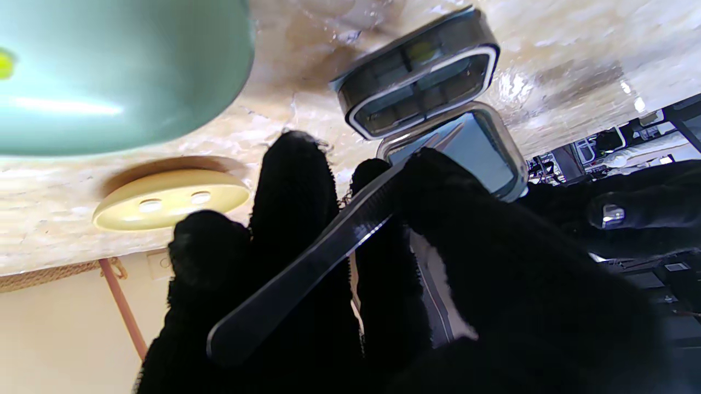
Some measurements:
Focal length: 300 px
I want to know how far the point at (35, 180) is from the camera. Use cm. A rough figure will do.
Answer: 16
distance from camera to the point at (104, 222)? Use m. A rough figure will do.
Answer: 0.20
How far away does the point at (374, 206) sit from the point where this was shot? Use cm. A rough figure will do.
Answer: 10
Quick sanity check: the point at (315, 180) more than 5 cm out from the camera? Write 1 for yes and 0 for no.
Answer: 1
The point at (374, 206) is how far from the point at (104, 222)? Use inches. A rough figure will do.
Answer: 8
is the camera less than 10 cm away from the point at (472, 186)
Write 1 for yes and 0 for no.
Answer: 1
